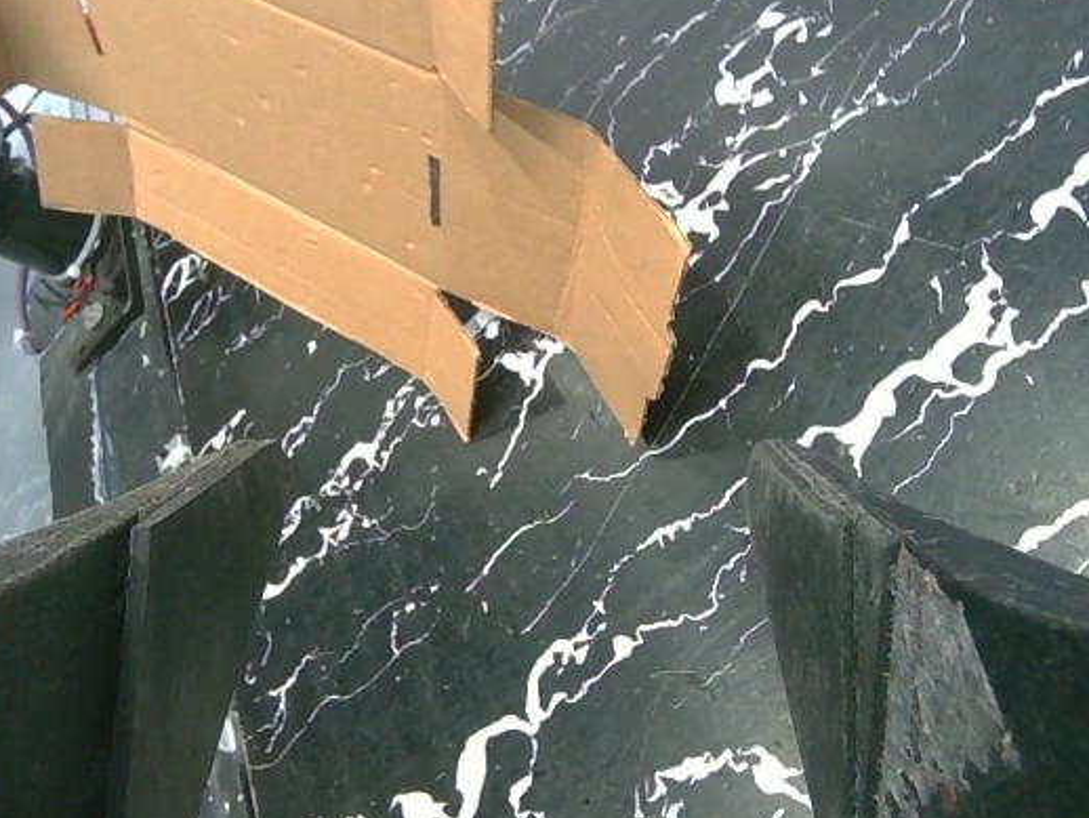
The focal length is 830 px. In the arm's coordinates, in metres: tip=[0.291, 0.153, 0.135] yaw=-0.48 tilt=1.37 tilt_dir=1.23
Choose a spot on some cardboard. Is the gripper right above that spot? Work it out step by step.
Cardboard: pixel (284, 26)
Where the gripper would land: (755, 571)
Error right in the picture ~ -0.093 m
Error up in the picture ~ 0.166 m
Picture right, in the arm's axes = (cos(yaw), sin(yaw)) = (cos(-0.48), sin(-0.48)) = (0.887, -0.462)
Picture up, in the arm's axes = (-sin(yaw), cos(yaw)) = (0.462, 0.887)
Move = error right * picture right + error up * picture up = -0.093 * (0.887, -0.462) + 0.166 * (0.462, 0.887) = (-0.006, 0.190) m
New position = tip + move = (0.291, 0.153) + (-0.006, 0.190) = (0.285, 0.343) m
Distance to move = sqrt((-0.006)**2 + 0.190**2) = 0.190 m
Lined up (within 0.02 m)? 0.190 >= 0.02, so no
